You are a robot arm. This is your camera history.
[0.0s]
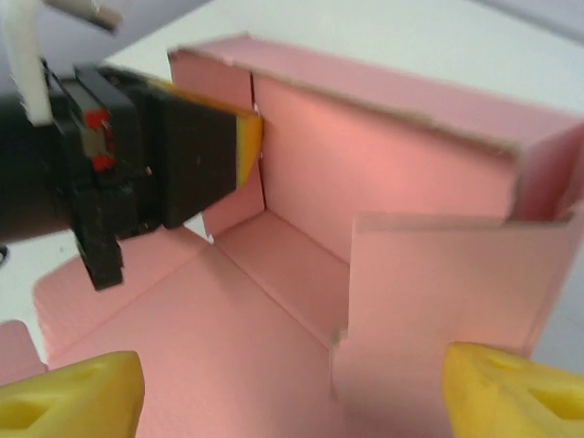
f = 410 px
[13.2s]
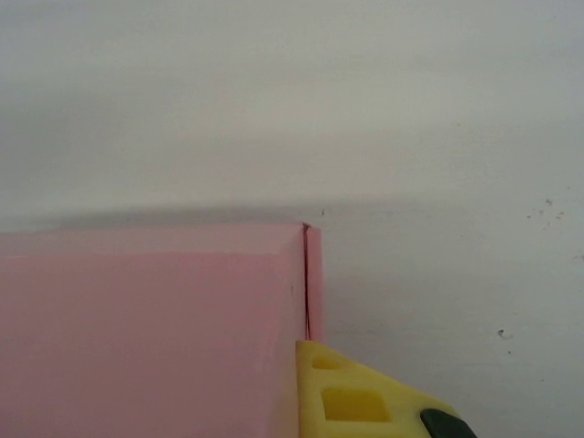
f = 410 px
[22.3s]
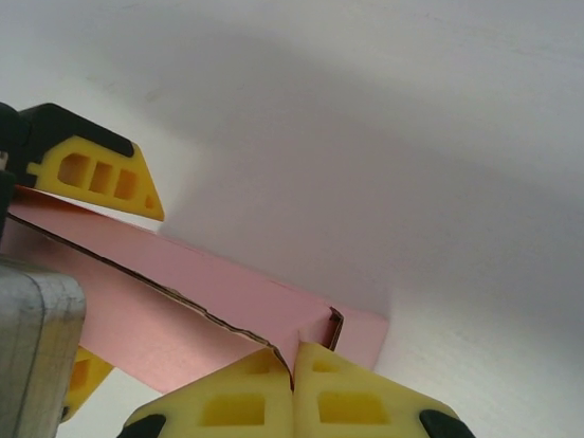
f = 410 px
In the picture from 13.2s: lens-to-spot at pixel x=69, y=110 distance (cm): 27.8
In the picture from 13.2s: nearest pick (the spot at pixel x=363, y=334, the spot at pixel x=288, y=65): spot at pixel x=363, y=334
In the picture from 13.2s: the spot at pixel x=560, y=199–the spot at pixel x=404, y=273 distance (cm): 8.5
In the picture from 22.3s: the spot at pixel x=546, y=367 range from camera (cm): 17.0
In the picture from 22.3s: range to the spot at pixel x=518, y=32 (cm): 20.7
